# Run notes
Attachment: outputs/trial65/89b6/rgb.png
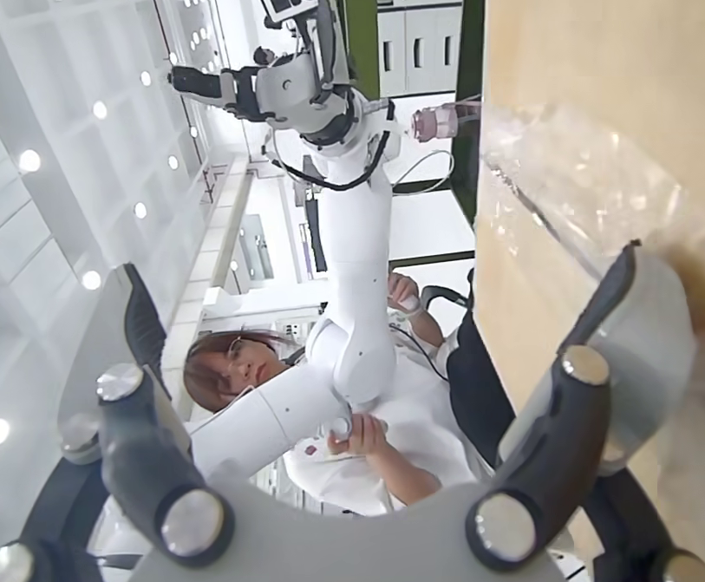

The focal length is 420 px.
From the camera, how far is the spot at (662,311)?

Approximately 7.6cm

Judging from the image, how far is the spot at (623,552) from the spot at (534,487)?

Approximately 3.2cm

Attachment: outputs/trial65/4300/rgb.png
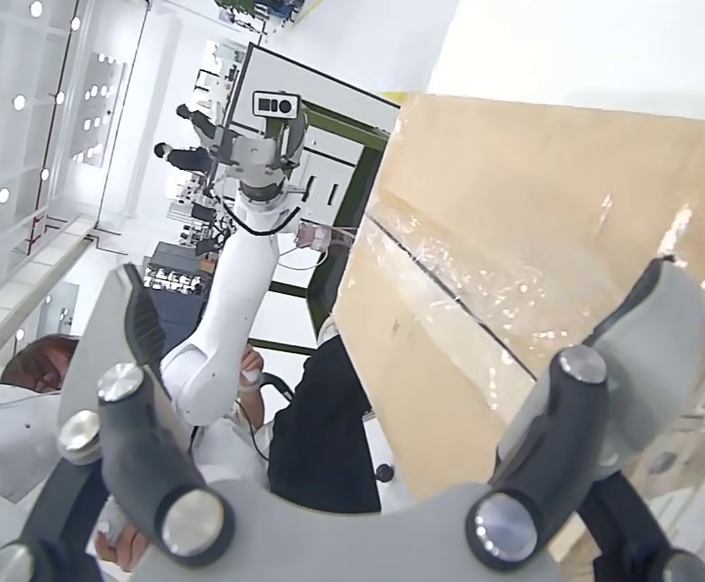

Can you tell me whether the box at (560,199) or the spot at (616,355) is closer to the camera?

The spot at (616,355)

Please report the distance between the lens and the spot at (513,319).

Approximately 20.5cm

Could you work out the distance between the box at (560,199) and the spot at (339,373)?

Approximately 71.2cm

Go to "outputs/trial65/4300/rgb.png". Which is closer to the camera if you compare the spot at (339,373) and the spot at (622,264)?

The spot at (622,264)

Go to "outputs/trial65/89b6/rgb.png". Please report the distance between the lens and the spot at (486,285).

Approximately 23.6cm

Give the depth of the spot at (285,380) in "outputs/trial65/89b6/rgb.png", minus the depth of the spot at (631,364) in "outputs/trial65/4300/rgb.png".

48.1cm

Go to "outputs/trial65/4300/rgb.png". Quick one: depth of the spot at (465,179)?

Approximately 26.2cm

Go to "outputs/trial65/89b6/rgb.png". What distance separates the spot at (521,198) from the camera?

Approximately 16.8cm

